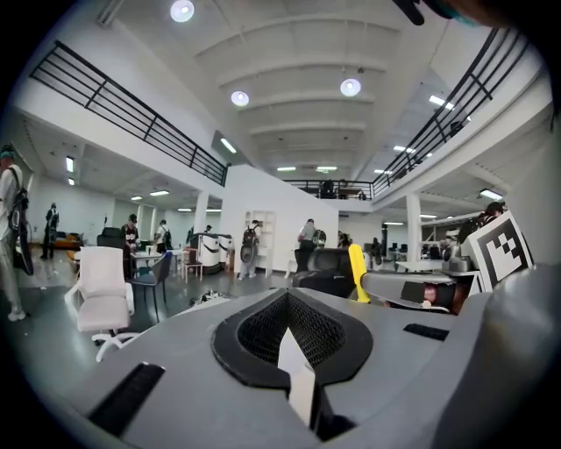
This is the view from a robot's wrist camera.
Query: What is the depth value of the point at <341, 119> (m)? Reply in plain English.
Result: Roughly 4.64 meters from the viewpoint.
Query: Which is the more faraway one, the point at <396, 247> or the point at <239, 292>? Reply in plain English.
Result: The point at <396, 247> is the more distant one.
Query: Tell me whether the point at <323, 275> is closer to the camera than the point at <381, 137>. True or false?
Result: true
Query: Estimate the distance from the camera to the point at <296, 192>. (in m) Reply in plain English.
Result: 4.05 meters, roughly.
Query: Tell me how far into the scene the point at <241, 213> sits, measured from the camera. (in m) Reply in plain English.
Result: Close to 4.19 meters.
